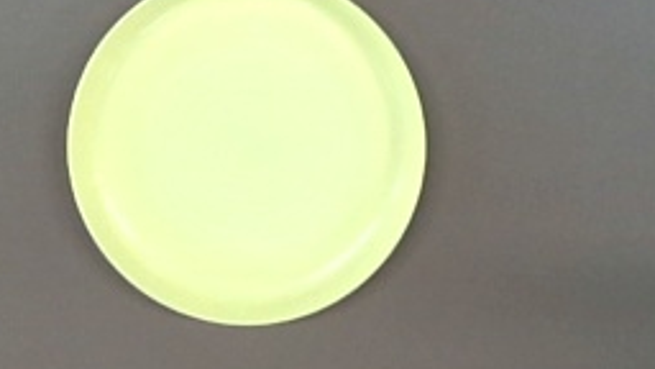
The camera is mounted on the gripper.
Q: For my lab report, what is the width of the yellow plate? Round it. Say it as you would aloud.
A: Nineteen centimetres
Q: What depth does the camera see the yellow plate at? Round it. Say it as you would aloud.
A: Fifty-three centimetres
